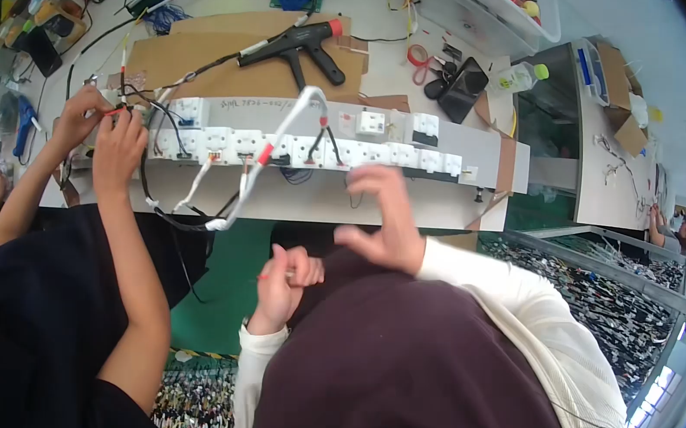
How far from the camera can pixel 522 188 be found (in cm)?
49.7

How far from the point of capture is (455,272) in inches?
12.84

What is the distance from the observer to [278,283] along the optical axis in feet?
1.008

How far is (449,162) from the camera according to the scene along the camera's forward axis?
39.6cm

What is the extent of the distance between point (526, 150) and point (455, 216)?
23.5 centimetres

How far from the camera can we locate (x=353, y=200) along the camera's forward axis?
0.479 meters

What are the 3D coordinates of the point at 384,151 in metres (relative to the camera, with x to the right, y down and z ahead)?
(0.062, -0.092, 0.385)

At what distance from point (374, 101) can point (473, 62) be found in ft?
0.915

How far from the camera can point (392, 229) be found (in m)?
0.302

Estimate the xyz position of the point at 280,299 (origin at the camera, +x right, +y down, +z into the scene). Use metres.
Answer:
(-0.076, 0.105, 0.309)

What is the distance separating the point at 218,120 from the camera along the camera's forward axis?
36.7 cm

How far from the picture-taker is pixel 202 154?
1.092 ft

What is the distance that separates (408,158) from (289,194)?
0.213 m

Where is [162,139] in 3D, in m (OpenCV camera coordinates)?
(-0.261, -0.112, 0.312)

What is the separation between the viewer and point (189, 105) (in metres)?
0.312

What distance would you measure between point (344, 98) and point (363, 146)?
14.5 centimetres
